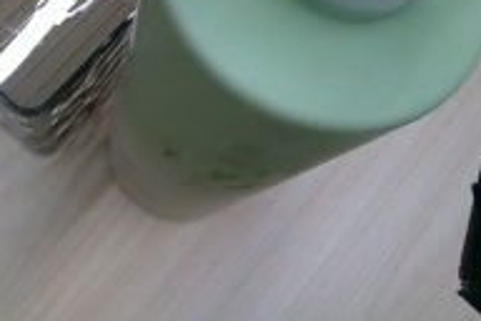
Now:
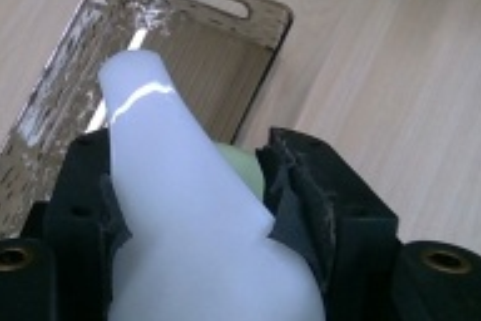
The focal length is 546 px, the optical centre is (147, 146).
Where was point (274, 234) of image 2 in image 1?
moved
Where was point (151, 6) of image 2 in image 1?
out of view
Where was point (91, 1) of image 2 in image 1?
out of view
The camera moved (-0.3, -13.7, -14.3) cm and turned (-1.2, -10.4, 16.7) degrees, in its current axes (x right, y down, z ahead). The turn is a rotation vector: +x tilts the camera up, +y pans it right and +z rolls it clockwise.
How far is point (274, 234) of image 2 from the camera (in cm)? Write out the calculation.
Match in image 1: it moved, so can't triangulate
Depth by eye ≈ 8.9 cm
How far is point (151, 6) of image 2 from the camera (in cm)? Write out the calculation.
Match in image 1: out of view, so can't triangulate
Depth by eye ≈ 49.4 cm
